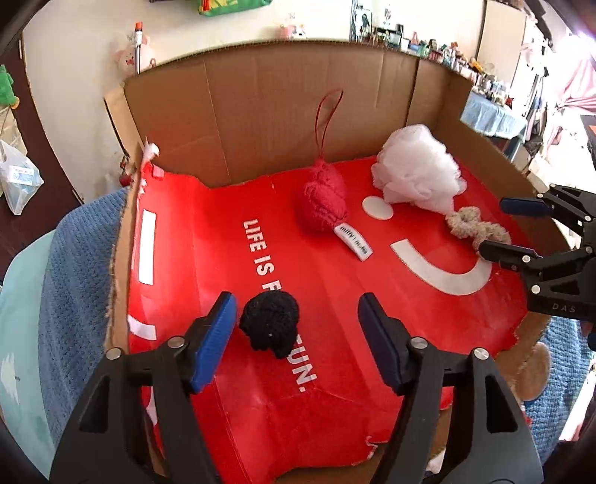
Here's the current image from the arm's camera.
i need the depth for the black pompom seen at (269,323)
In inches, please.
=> 4.5 inches
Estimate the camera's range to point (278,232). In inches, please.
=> 7.5 inches
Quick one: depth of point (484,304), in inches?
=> 5.8 inches
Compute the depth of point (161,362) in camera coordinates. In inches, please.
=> 2.5 inches
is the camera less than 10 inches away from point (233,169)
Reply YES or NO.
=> YES
